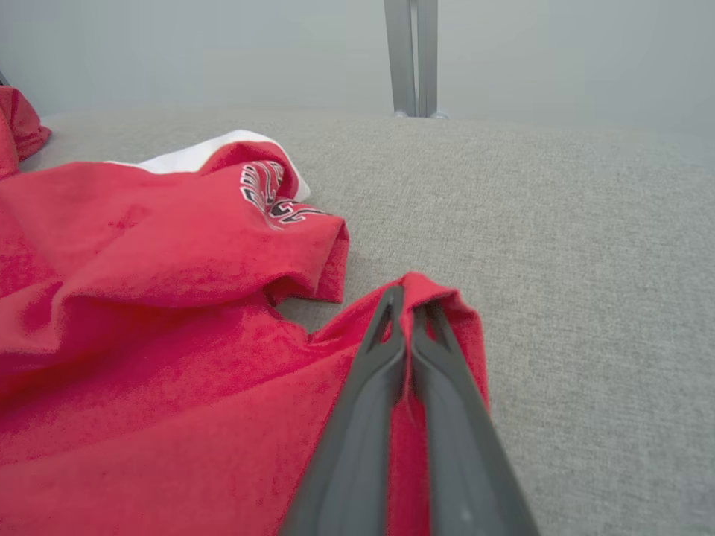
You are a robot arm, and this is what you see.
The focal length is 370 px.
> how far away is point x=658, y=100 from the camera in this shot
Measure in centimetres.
48
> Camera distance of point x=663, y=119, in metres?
0.49
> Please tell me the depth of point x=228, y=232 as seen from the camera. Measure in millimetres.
142
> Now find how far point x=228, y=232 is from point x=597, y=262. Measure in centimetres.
17
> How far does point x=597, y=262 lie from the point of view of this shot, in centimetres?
18
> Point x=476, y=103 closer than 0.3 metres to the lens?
No
